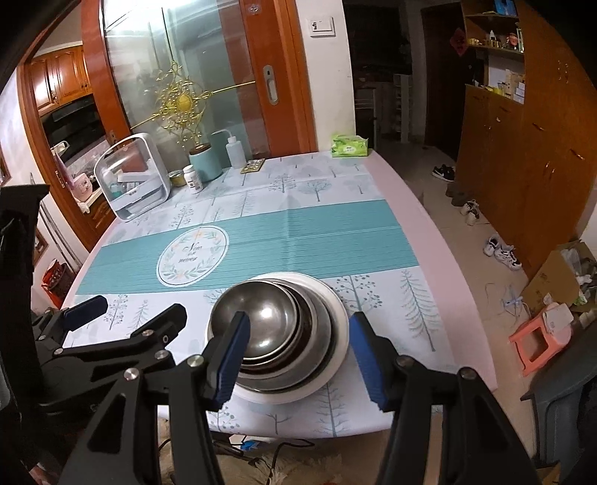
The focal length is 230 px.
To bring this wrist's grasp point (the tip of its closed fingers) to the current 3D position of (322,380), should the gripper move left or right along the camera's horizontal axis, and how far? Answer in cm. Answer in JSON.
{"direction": "right", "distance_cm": 3.0}

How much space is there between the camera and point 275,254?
18.48 inches

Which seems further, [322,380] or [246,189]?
[246,189]

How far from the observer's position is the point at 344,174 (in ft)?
2.202

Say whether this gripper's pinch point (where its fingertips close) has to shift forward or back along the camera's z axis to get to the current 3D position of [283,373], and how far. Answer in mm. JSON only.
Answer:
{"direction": "forward", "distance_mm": 112}

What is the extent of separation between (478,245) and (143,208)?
1994 mm

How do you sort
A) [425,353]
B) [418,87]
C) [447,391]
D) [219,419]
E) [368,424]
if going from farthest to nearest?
[418,87] → [425,353] → [219,419] → [368,424] → [447,391]

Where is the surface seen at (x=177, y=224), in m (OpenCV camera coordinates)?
(-0.374, -0.101, 0.623)

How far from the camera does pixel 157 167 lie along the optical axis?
658 mm

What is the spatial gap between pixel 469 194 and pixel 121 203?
2397 millimetres

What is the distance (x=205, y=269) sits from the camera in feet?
1.539

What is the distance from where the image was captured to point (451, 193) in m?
1.672

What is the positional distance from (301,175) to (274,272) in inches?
15.54

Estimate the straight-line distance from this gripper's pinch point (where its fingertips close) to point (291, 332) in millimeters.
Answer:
135

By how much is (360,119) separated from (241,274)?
2.489 metres

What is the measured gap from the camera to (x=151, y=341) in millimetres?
98

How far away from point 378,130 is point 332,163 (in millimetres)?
2458

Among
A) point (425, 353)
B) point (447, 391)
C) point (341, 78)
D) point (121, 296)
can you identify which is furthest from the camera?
point (341, 78)

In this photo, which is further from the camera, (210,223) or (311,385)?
(210,223)

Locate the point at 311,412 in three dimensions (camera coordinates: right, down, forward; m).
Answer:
(0.016, 0.207, 0.253)

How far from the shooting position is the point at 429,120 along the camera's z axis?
7.816 ft

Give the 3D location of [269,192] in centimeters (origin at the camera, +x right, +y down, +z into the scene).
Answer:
(-8.8, -19.1, 65.1)

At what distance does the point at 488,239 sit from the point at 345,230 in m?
1.582

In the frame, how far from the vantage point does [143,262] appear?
0.523m

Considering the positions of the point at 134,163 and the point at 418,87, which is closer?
the point at 134,163

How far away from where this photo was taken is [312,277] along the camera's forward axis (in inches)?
16.37

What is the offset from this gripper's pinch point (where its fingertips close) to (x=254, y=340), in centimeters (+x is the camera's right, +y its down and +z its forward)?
(-5.6, 6.5, 13.3)
